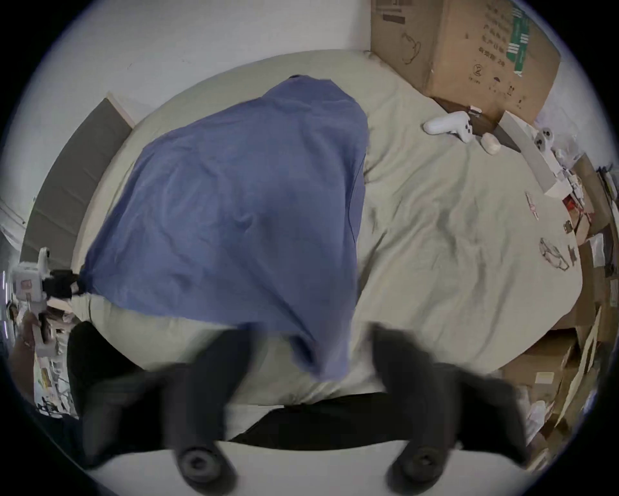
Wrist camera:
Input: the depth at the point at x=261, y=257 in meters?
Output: Measured from the camera, the point at x=261, y=257 is 0.201 metres away.
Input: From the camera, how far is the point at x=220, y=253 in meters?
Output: The point at x=220, y=253 has a depth from the camera of 0.209 metres.
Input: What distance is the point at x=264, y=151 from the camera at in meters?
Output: From the viewpoint of this photo, the point at x=264, y=151 is 0.247 metres away.
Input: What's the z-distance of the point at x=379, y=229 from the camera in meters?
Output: Measured from the camera, the point at x=379, y=229 is 0.204 metres away.
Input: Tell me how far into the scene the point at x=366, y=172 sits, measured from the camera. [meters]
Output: Seen from the camera, the point at x=366, y=172 lies at a depth of 0.233 metres.
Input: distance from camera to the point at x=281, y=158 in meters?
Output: The camera is separated from the point at x=281, y=158 by 0.239 metres.
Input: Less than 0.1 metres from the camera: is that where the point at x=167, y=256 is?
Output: No
